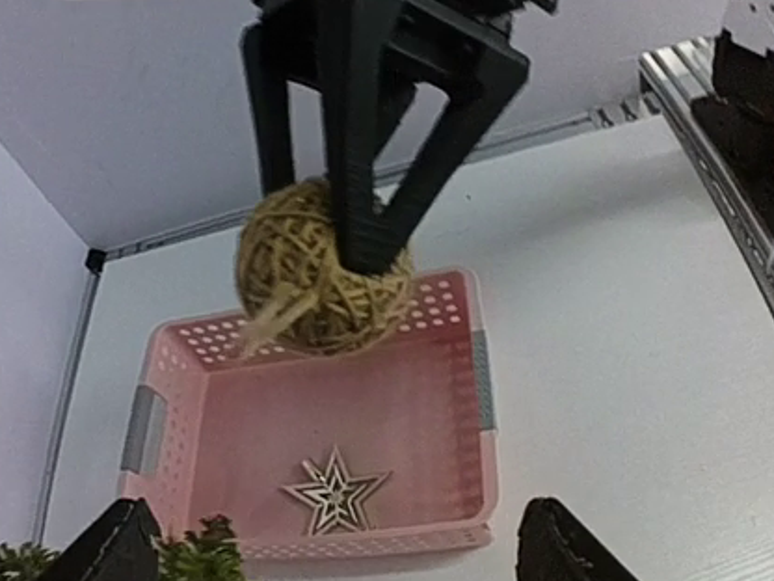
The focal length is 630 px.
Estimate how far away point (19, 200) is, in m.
0.71
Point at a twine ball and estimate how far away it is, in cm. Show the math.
Pixel: (322, 270)
Endpoints: (324, 179), (324, 352)
Apparent size = 352 − 179 = 173 px
True size ≈ 5.1 cm
Depth = focal length × true size / apparent size = 630 × 5.1 / 173 = 18.6 cm
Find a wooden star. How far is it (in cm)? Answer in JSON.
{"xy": [335, 492], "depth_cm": 47.5}
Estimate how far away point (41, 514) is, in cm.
56.8
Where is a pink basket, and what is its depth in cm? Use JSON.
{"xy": [166, 405], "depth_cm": 53.4}
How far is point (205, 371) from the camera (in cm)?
60.2
